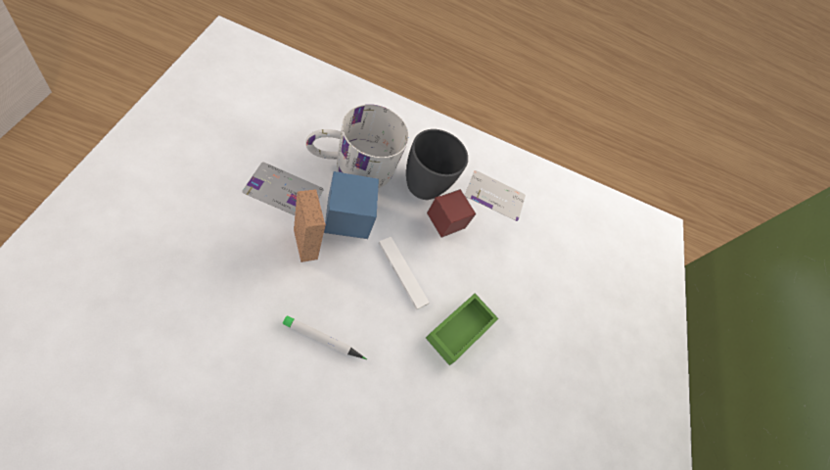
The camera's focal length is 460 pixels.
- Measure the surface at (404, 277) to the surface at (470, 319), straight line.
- 4 inches
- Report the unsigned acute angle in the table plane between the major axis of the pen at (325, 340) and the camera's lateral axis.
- 22°
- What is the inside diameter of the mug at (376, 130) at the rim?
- 3 inches
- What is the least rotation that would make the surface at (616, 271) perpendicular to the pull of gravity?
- 0°
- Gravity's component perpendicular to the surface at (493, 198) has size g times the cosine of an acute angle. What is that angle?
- 0°
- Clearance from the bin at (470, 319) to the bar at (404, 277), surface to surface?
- 1 inch
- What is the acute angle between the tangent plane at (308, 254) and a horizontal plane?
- 90°
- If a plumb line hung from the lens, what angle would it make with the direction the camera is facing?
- 33°
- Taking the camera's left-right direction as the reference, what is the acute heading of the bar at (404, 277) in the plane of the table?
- 59°
